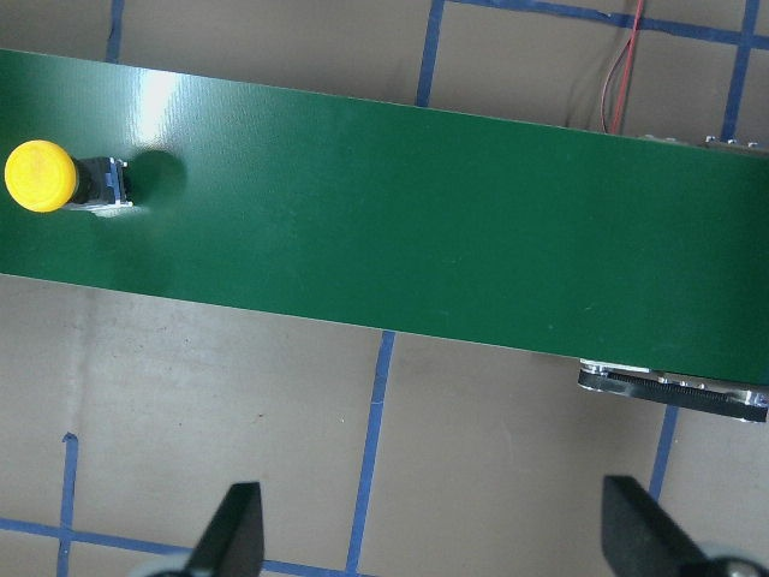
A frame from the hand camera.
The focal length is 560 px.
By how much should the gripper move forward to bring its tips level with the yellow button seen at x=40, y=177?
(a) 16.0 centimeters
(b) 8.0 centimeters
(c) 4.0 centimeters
a
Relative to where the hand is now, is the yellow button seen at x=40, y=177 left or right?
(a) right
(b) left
b
